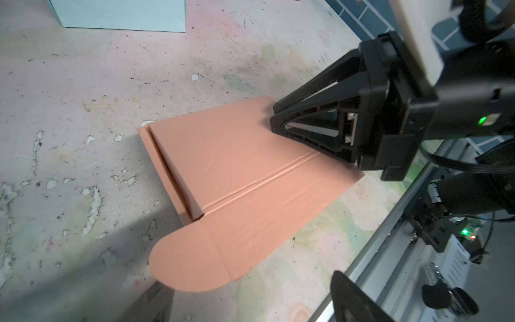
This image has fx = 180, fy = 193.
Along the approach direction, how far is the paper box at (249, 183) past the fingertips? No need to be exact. 6 cm
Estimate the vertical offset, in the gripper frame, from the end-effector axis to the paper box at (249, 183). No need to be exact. up: 2 cm
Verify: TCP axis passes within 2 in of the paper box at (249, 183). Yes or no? yes
